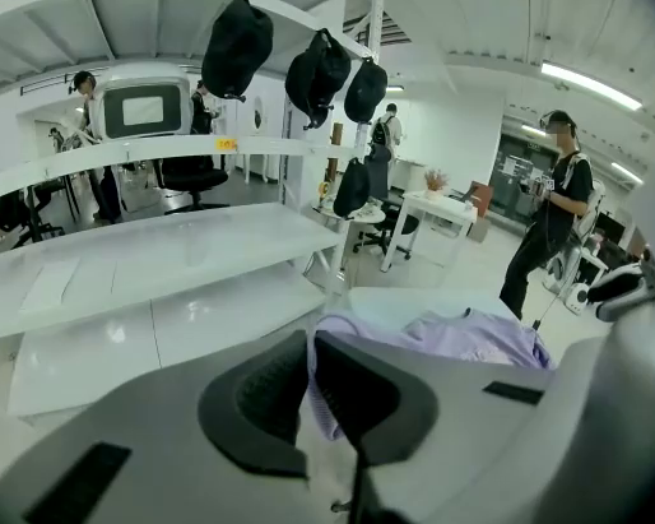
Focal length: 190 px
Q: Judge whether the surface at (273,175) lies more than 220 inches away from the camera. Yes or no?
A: No.
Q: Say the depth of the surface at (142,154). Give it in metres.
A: 0.265 metres.
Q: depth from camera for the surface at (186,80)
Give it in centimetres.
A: 32.9 centimetres.
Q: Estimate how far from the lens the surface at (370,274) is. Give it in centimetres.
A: 180.3 centimetres.
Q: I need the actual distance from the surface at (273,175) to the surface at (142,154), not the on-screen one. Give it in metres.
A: 3.173 metres.
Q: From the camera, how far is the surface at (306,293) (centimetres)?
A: 120.0 centimetres.
